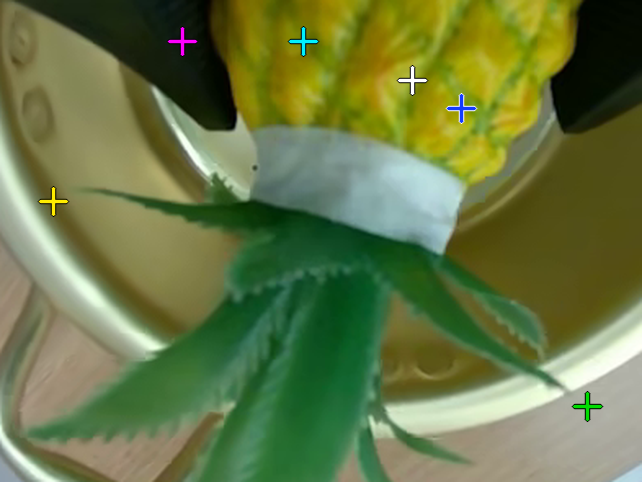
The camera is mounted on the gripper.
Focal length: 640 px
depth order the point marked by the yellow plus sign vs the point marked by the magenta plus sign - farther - the point marked by the yellow plus sign
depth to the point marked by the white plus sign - 0.085 m
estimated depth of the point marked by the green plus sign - 0.243 m
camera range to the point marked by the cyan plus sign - 0.087 m
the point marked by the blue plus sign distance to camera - 0.088 m
